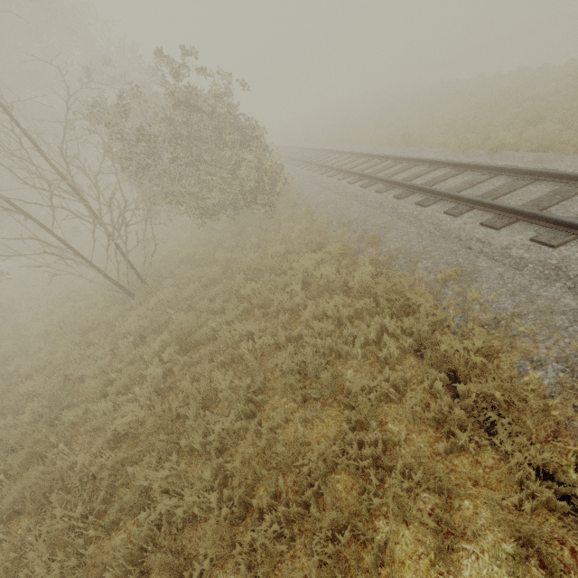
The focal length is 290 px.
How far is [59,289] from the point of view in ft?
43.7

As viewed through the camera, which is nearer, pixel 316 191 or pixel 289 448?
pixel 289 448

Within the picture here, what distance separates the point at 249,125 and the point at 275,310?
27.1ft

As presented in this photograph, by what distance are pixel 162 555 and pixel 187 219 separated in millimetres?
15076

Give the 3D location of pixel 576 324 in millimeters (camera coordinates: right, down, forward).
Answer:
(3435, 426, 3451)

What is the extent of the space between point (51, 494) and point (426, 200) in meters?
8.94

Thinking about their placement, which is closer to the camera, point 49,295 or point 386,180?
point 386,180

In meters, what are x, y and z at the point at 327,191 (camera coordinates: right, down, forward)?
(1.48, -3.73, 11.11)

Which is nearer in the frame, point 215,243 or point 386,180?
point 386,180

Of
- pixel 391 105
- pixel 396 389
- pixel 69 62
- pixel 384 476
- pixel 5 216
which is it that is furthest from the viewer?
pixel 391 105

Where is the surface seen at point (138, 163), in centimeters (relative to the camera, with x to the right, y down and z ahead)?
(-430, -357, 826)

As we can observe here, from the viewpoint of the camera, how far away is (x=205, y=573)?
113 inches

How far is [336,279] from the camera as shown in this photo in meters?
6.42

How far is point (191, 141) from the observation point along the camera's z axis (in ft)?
31.9

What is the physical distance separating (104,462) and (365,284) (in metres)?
5.34

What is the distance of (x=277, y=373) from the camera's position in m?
4.52

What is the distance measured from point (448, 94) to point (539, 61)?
36.0 ft

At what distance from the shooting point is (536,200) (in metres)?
5.49

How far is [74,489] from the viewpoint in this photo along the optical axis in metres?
3.97

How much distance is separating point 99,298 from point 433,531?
36.8 feet

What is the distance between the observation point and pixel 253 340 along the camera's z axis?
601 centimetres

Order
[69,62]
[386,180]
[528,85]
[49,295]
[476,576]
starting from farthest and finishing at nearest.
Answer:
1. [69,62]
2. [528,85]
3. [49,295]
4. [386,180]
5. [476,576]
